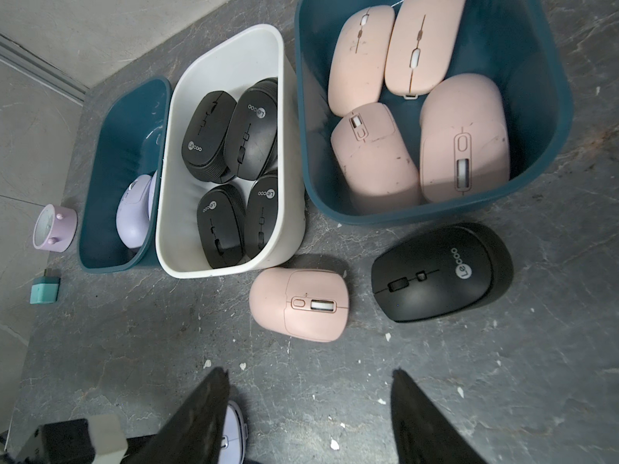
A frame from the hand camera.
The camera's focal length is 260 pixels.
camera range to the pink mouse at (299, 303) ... 22.5 cm
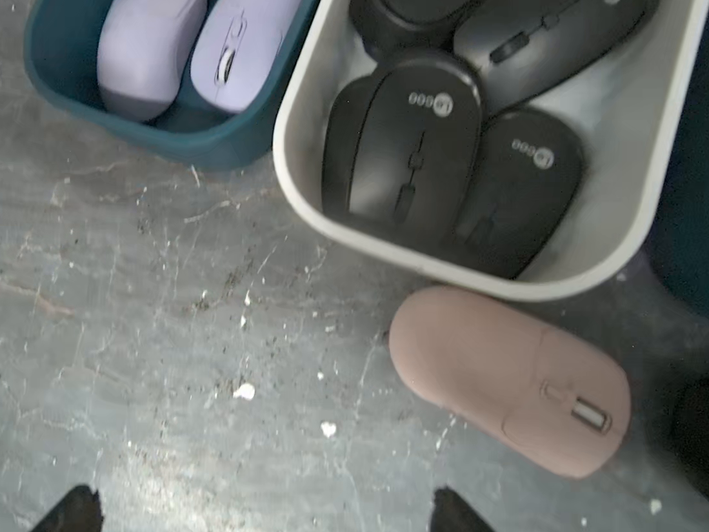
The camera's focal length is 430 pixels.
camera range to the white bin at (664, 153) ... 20.2 cm
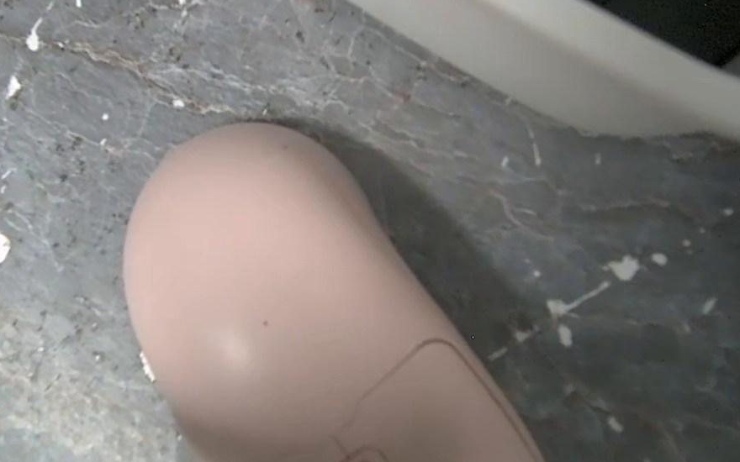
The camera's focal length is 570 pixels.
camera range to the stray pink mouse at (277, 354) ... 10.6 cm
